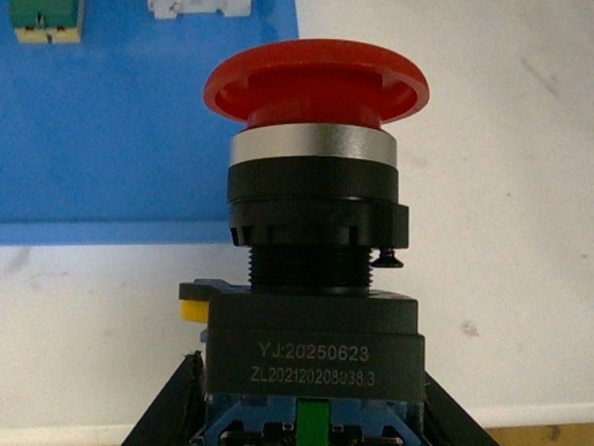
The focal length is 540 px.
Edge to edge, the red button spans 0.011 metres.
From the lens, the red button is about 0.077 metres away.
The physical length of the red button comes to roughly 0.032 metres.
